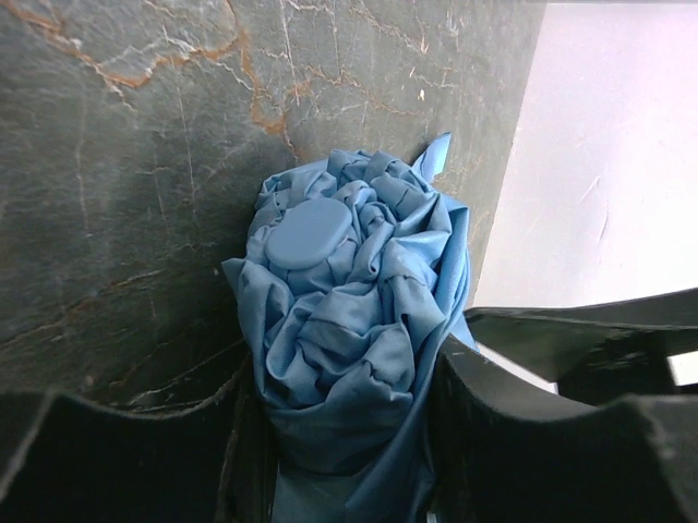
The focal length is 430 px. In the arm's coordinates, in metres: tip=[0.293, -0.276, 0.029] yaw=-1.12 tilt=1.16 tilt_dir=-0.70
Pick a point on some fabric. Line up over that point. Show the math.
Fabric: pixel (345, 332)
Going straight down, the gripper lands at: (293, 303)
Error right in the picture ~ -0.049 m, after correcting for the viewing angle (in raw pixels, the point is right of the landing spot)
Error up in the picture ~ 0.035 m, after correcting for the viewing angle (in raw pixels, the point is below the landing spot)
Picture right, in the arm's axes = (cos(yaw), sin(yaw)) = (cos(-1.12), sin(-1.12)) = (0.436, -0.900)
Picture up, in the arm's axes = (-sin(yaw), cos(yaw)) = (0.900, 0.436)
Move = error right * picture right + error up * picture up = -0.049 * (0.436, -0.900) + 0.035 * (0.900, 0.436) = (0.010, 0.059) m
Goal = tip + move = (0.293, -0.276) + (0.010, 0.059) = (0.303, -0.217) m
Length of the move = sqrt(0.010**2 + 0.059**2) = 0.060 m
Already lined up (within 0.02 m)? 0.060 >= 0.02, so no
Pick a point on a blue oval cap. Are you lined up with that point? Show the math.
Blue oval cap: pixel (313, 228)
Going straight down, the gripper lands at: (293, 303)
Error right in the picture ~ -0.032 m, after correcting for the viewing angle (in raw pixels, the point is right of the landing spot)
Error up in the picture ~ 0.048 m
Picture right, in the arm's axes = (cos(yaw), sin(yaw)) = (cos(-1.12), sin(-1.12)) = (0.436, -0.900)
Picture up, in the arm's axes = (-sin(yaw), cos(yaw)) = (0.900, 0.436)
Move = error right * picture right + error up * picture up = -0.032 * (0.436, -0.900) + 0.048 * (0.900, 0.436) = (0.029, 0.050) m
Goal = tip + move = (0.293, -0.276) + (0.029, 0.050) = (0.322, -0.226) m
Length of the move = sqrt(0.029**2 + 0.050**2) = 0.058 m
Lined up (within 0.02 m)? 0.058 >= 0.02, so no
